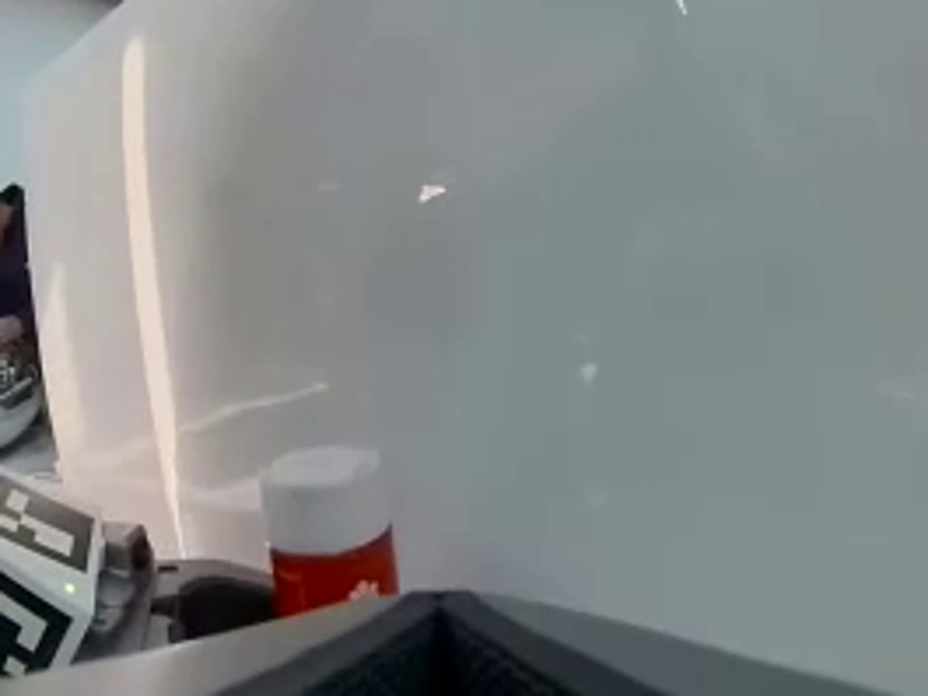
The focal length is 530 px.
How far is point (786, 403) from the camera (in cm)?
24.7
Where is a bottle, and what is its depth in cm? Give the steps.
Location: (330, 526)
Endpoints: (266, 536), (391, 522)
Apparent span = sqrt((391 - 266)**2 + (536 - 522)**2) = 126 px
Actual span ~ 5.7 cm
Depth = focal length * actual span / apparent span = 530 * 5.7 / 126 = 24.0 cm
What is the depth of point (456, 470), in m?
0.34
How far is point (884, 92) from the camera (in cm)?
20.1
